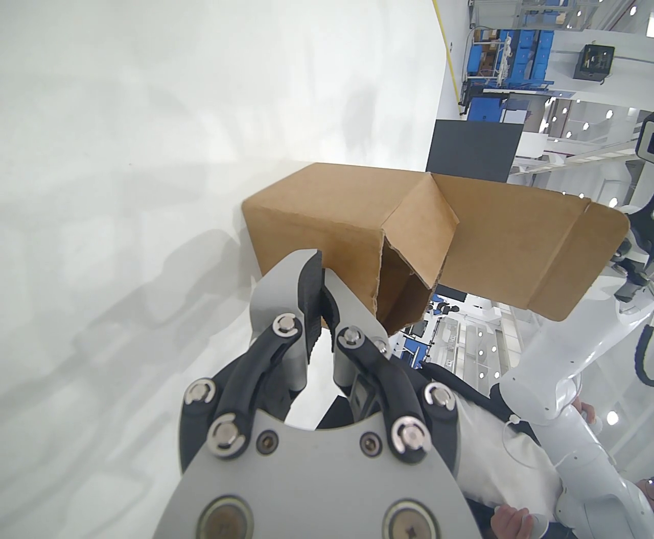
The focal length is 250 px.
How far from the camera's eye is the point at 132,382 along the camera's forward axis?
101 millimetres

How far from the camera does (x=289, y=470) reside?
2.14 inches

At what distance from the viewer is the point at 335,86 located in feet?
0.566

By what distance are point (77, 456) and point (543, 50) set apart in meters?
8.266

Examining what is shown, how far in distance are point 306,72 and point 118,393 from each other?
0.194 meters

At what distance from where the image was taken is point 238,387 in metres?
0.068

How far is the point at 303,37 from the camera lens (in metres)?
0.133

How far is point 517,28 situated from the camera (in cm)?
419.9

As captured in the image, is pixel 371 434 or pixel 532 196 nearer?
pixel 371 434

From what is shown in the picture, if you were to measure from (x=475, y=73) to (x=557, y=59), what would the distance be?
177.4cm

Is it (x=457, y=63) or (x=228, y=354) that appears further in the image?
(x=457, y=63)

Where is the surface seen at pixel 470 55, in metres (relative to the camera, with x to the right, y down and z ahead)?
(3.287, -4.725, 4.902)

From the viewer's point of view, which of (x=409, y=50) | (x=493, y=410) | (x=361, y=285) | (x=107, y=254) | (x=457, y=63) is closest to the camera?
(x=107, y=254)

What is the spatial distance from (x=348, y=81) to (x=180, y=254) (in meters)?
0.184

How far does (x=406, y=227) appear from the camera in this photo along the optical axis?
0.112 meters

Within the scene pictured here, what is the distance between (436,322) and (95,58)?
276.00 inches

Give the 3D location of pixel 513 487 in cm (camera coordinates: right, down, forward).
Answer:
(50.8, 56.4, 57.6)

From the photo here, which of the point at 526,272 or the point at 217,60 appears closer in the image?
the point at 217,60

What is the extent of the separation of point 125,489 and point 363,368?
0.136 m

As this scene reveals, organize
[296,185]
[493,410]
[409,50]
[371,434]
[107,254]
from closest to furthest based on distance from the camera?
1. [371,434]
2. [107,254]
3. [296,185]
4. [409,50]
5. [493,410]

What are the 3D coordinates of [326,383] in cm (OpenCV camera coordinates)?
(1.0, 15.6, 34.4)

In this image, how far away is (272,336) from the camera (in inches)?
3.22

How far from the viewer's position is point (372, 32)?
0.197 m
